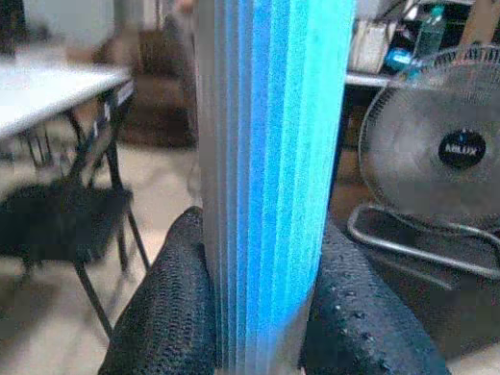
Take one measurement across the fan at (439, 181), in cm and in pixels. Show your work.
Physical size ≈ 50.0 cm
Edges: (429, 259), (458, 49)
Size in the image = sqrt((458 - 429)^2 + (259 - 49)^2) = 212 px
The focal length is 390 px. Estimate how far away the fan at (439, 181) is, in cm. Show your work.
Distance from the camera = focal length * physical size / size in the image = 390 * 50.0 / 212 = 92.0 cm
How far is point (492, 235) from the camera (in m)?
1.062
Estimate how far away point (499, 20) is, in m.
0.956
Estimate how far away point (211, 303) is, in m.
0.068
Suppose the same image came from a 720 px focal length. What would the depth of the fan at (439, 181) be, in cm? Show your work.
Distance from the camera = focal length * physical size / size in the image = 720 * 50.0 / 212 = 169.8 cm
